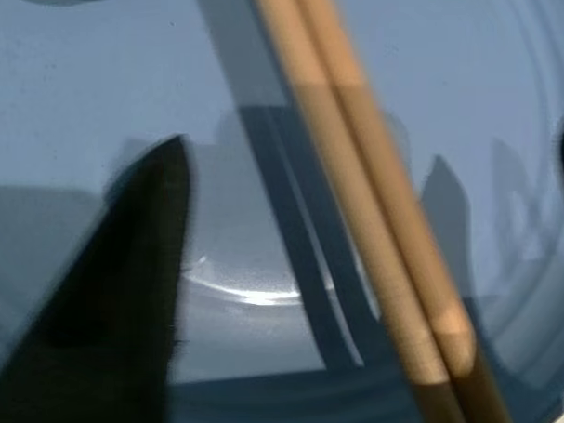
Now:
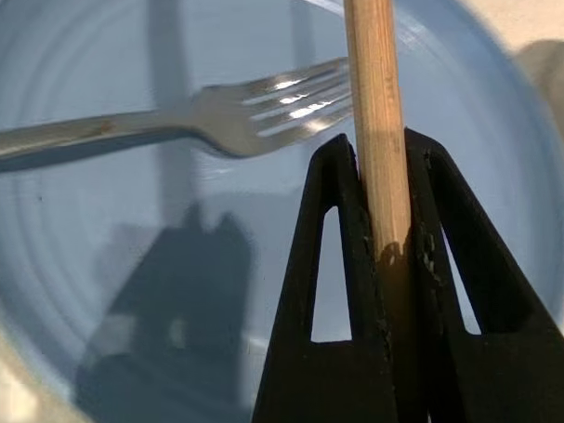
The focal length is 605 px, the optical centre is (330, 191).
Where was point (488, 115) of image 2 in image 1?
out of view
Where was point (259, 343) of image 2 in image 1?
[221, 294]
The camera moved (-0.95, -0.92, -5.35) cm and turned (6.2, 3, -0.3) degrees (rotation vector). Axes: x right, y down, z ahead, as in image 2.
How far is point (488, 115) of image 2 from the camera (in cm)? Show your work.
Same point in image 1: out of view, so can't triangulate
Estimated depth ≈ 23.6 cm
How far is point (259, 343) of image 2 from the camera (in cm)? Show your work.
Same point in image 1: (221, 294)
Lens distortion: small
With the camera's turn undone = (221, 294) rotated by (-6.2, -3, 0.3) degrees = (184, 364)
Disparity in x = 184 - 259 = -75 px
Pixels from centre = 184 - 330 = -146 px
Depth = (focal length × move right - pixels from centre × move ahead) / disparity = (605 × (-0.95) - (-146) × (-5.35)) / (-75) = (-574.75 - 781.1) / (-75) = -1355.85 / (-75) = 18.1 cm
